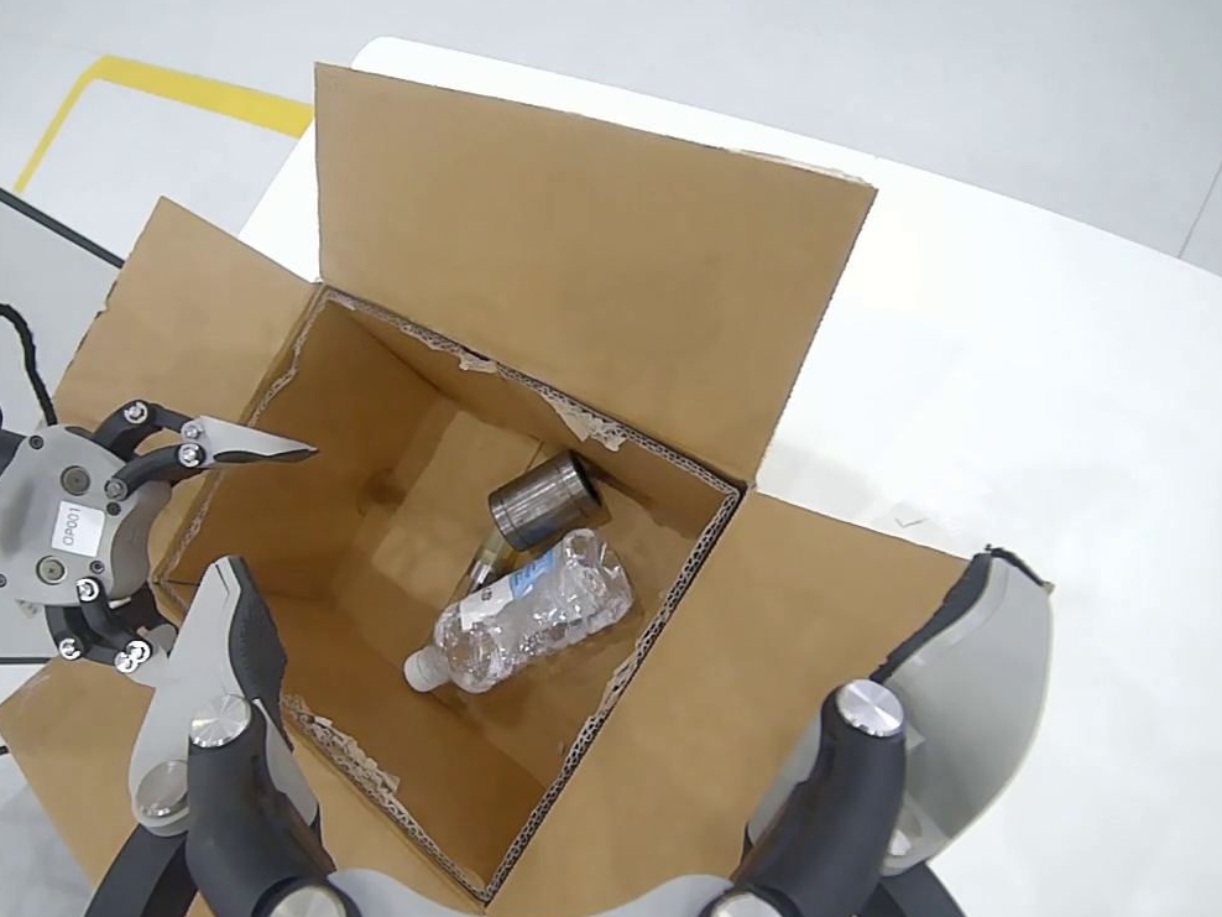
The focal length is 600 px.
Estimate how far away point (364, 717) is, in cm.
37.0
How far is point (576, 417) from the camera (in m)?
0.32
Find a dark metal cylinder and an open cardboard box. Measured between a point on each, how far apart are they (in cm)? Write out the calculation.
Dark metal cylinder: at (543, 495), depth ≈ 43.1 cm
Open cardboard box: at (559, 208), depth ≈ 26.6 cm
Gap across the image ≈ 13.2 cm
Depth gap = 43.1 - 26.6 = 16.5 cm
Distance = √(gap across the image² + depth gap²) = √(13.2² + 16.5²) = 21.1 cm
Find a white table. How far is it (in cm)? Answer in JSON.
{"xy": [1054, 358], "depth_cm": 36.9}
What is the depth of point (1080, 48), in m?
0.95
